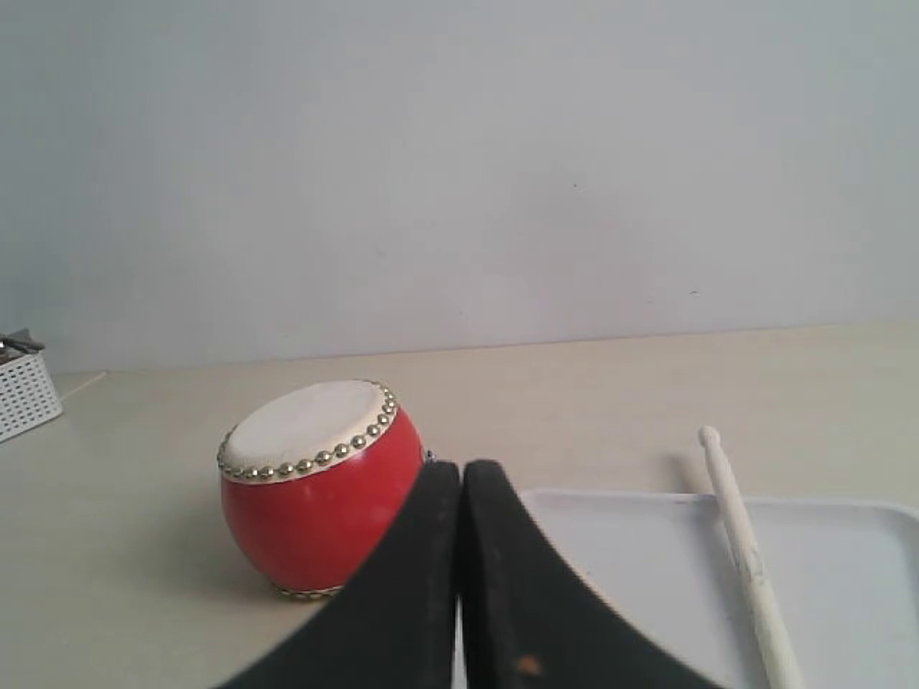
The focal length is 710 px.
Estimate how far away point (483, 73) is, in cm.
63.4
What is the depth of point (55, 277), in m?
0.95
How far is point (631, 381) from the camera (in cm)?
61.7
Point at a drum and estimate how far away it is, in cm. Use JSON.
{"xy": [316, 487], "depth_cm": 39.3}
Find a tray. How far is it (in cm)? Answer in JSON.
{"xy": [846, 576], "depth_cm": 37.0}
